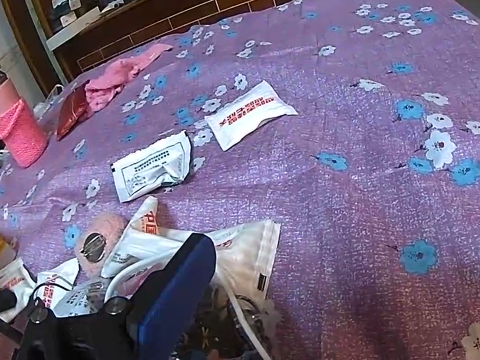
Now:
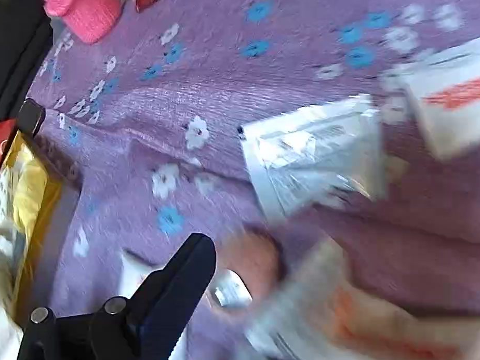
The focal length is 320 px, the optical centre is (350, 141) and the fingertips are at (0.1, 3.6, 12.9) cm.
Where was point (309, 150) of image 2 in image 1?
[149, 168]
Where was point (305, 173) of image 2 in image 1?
[145, 178]
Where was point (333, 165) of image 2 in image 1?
[162, 171]
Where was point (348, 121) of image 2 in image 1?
[172, 148]
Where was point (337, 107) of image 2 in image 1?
[165, 143]
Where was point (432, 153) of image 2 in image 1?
[220, 149]
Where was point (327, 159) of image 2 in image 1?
[159, 169]
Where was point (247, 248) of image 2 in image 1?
[107, 218]
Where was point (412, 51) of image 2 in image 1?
[217, 108]
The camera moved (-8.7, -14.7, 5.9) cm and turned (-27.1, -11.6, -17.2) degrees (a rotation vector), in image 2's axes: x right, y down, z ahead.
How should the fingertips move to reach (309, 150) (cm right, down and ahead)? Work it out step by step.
Match in image 1: (149, 168)
Lens distortion: large, but it mostly cancels out here
Without the rotation = (149, 168) rotated by (27.1, 11.6, 17.2) degrees = (237, -38)
Shift in y = -38 − 150 = -188 px
Pixels from centre = -38 − 141 = -179 px
Depth = (focal length × move down − pixels from centre × move ahead) / shift = (320 × (-14.7) − (-179) × 5.9) / (-188) = (-4704 − (-1056.1)) / (-188) = -3647.9 / (-188) = 19.4 cm
Right of the camera = (x − centre x) × depth / focal length = (309 − 350) × 19.4 / 320 = -2.5 cm
Down from the camera = (y − centre y) × depth / focal length = (150 − 141) × 19.4 / 320 = 0.5 cm
From the fingertips = (right, down, depth) − fingertips = (-2.5, 0.5, 19.4) − (0.1, 3.6, 12.9) = (-2.6, -3.1, 6.5) cm
Between the fingers? no
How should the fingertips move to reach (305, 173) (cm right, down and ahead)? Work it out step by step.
Match in image 1: (145, 178)
Lens distortion: large, but it mostly cancels out here
Without the rotation = (145, 178) rotated by (27.1, 11.6, 17.2) degrees = (233, -28)
Shift in y = -28 − 173 = -201 px
Pixels from centre = -28 − 141 = -169 px
Depth = (focal length × move down − pixels from centre × move ahead) / shift = (320 × (-14.7) − (-169) × 5.9) / (-201) = (-4704 − (-997.1)) / (-201) = -3706.9 / (-201) = 18.4 cm
Right of the camera = (x − centre x) × depth / focal length = (305 − 350) × 18.4 / 320 = -2.6 cm
Down from the camera = (y − centre y) × depth / focal length = (173 − 141) × 18.4 / 320 = 1.8 cm
From the fingertips = (right, down, depth) − fingertips = (-2.6, 1.8, 18.4) − (0.1, 3.6, 12.9) = (-2.7, -1.8, 5.5) cm
Between the fingers? no
